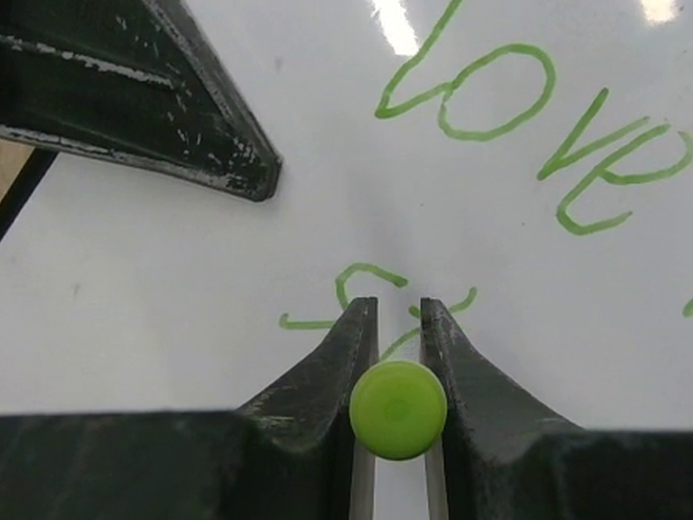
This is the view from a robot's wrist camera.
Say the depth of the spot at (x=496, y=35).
155 mm
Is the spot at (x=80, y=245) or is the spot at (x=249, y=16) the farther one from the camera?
the spot at (x=80, y=245)
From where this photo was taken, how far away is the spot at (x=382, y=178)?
174 mm
